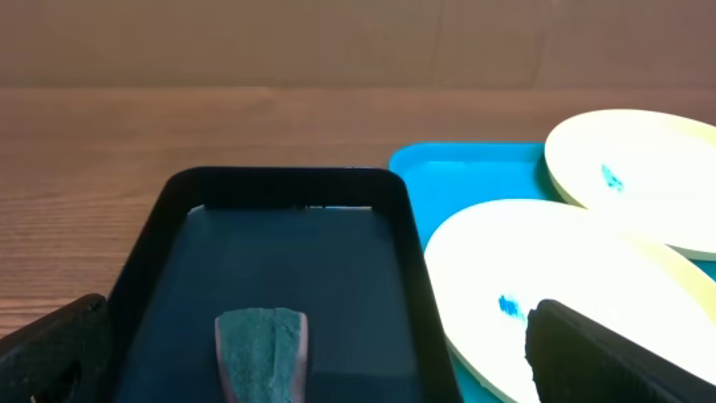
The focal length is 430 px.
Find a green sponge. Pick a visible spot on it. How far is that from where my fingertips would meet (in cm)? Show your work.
Where the fingertips would meet: pixel (317, 317), depth ~ 9.5 cm
Green sponge: pixel (261, 334), depth ~ 23.7 cm
Ahead = object depth - fingertip depth = 23.7 - 9.5 = 14.2 cm
Right of the fingertips ~ -3.2 cm
Down from the fingertips ~ 6.0 cm
Distance = sqrt(ahead**2 + right**2 + down**2) = sqrt(14.2**2 + (-3.2)**2 + 6.0**2) = 15.7 cm
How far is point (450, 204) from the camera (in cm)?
38.0
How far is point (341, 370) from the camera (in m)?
0.247
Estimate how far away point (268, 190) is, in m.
0.362
